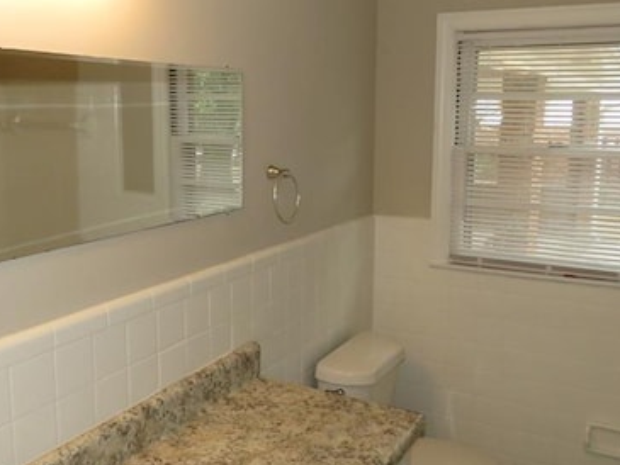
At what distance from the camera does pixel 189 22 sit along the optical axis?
1756 millimetres

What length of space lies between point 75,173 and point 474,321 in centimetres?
190

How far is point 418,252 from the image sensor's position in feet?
9.81

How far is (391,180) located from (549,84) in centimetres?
74

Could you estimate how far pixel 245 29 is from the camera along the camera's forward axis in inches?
78.9

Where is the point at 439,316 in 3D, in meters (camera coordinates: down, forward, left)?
(0.36, 3.00, -0.55)

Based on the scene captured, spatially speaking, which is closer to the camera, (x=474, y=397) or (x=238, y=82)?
(x=238, y=82)

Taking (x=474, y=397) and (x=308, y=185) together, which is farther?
(x=474, y=397)

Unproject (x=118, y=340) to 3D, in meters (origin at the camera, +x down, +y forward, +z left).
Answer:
(0.25, 1.60, 0.45)

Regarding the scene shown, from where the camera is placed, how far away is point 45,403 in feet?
4.67

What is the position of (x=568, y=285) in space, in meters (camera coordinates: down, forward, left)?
(0.21, 2.75, -1.01)

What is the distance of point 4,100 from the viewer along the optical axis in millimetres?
1392

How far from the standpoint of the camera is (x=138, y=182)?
170 cm

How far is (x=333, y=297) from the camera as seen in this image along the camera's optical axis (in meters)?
2.72

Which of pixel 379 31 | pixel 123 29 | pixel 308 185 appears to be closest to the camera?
pixel 123 29

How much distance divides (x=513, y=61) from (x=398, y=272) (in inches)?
39.2

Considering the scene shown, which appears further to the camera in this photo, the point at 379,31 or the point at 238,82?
the point at 379,31

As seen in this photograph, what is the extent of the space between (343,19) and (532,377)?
162 centimetres

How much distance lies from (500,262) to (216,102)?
4.94 ft

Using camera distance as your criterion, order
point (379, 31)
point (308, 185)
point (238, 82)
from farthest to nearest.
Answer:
point (379, 31) → point (308, 185) → point (238, 82)

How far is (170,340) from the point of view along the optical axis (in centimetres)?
178

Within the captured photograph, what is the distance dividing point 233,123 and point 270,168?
0.83 feet

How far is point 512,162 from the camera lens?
2.79 m
